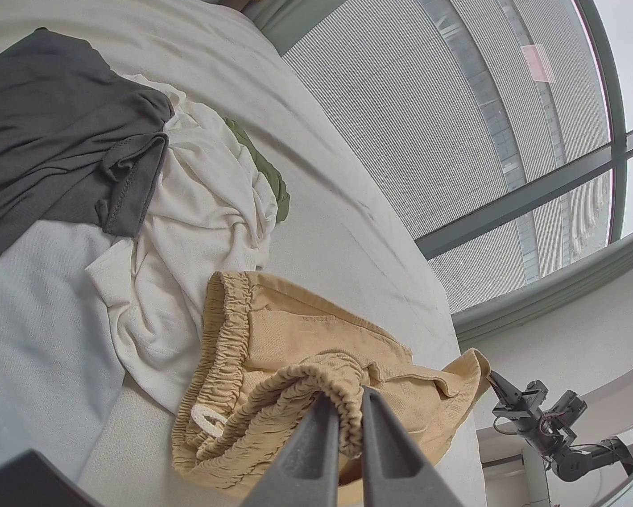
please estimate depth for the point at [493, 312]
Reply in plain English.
The point at [493, 312] has a depth from the camera of 144.6 cm.
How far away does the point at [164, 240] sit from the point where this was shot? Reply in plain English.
The point at [164, 240] lies at roughly 15.2 cm from the camera.
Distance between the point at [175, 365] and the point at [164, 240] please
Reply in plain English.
Measured in 3D, the distance from the point at [175, 365] to the point at [164, 240] is 9.1 cm.
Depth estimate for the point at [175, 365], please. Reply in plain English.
Judging by eye, the point at [175, 365] is 14.7 cm from the camera.
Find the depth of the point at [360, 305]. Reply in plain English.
The estimated depth of the point at [360, 305] from the camera is 40.9 cm.
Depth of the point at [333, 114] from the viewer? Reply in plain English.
The point at [333, 114] is at a depth of 101.6 cm.
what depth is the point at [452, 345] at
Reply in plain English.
Looking through the camera, the point at [452, 345] is about 95.4 cm away.
